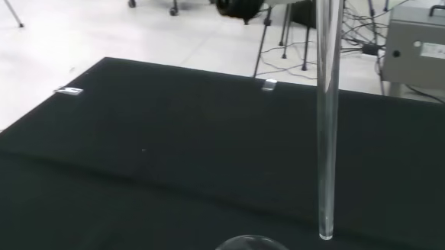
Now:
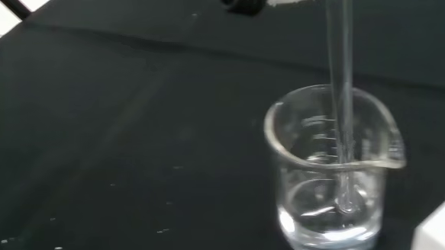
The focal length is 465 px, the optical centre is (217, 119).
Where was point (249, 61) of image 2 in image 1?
[188, 196]
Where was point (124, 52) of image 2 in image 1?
[80, 182]
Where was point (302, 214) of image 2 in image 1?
out of view
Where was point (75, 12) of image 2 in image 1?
[33, 140]
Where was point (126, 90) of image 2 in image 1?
[82, 219]
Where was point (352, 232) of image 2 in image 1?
out of view
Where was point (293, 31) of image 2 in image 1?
[224, 171]
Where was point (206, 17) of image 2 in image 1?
[152, 153]
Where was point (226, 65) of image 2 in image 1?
[169, 199]
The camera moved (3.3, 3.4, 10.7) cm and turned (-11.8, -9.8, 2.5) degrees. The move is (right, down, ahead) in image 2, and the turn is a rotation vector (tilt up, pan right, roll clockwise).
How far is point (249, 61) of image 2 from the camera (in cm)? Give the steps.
Same point in image 1: (188, 196)
Lens distortion: small
With the camera's turn undone = (188, 196) rotated by (11.8, 9.8, -2.5) degrees = (269, 99)
Parallax in y = 99 − 61 = 38 px
Pixels from centre = 99 − 119 = -20 px
Depth = (focal length × move down − pixels from centre × move ahead) ÷ parallax = (465 × 3.4 − (-20) × 10.7) ÷ 38 = (1581 − (-214)) ÷ 38 = 1795 ÷ 38 = 47.2 cm
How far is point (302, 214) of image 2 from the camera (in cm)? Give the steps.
Same point in image 1: out of view, so can't triangulate
Depth ≈ 29.2 cm
